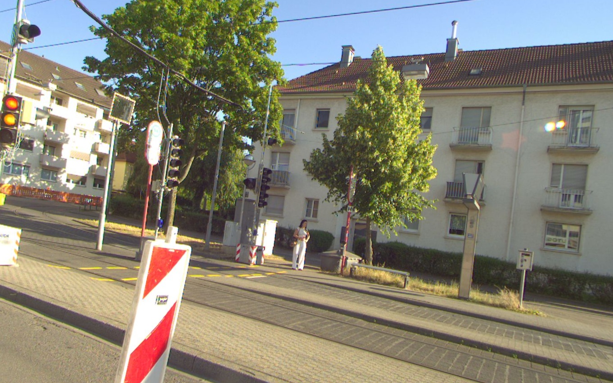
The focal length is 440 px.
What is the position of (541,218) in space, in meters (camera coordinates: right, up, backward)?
(11.91, -1.37, -23.77)

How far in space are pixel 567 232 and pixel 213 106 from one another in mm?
18426

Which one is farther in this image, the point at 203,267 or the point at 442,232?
the point at 442,232

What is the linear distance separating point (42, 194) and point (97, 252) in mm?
36070

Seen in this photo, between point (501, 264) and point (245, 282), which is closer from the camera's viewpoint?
point (245, 282)

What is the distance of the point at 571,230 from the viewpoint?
23.6m

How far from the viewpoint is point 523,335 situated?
9727 mm

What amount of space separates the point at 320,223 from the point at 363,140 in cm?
1519

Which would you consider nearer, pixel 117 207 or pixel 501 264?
pixel 501 264

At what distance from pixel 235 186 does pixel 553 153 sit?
27.3 meters

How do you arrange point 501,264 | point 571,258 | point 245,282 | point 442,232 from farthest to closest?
point 442,232 → point 571,258 → point 501,264 → point 245,282

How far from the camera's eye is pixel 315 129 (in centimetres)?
2979

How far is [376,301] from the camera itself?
37.1 ft

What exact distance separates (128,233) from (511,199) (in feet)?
63.6

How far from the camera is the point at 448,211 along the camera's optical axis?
25.7 meters

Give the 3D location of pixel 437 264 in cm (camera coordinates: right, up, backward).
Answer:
(625, -340, -2186)

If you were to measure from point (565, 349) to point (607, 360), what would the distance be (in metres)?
0.65

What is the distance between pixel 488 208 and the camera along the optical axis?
24.8 meters

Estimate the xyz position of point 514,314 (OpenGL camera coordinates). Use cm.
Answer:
(533, -308, -1185)

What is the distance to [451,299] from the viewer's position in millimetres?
13151

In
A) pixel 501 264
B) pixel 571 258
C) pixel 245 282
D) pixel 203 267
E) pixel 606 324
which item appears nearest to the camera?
pixel 245 282

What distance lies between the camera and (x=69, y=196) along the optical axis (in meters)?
44.3

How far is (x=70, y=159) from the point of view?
50966mm
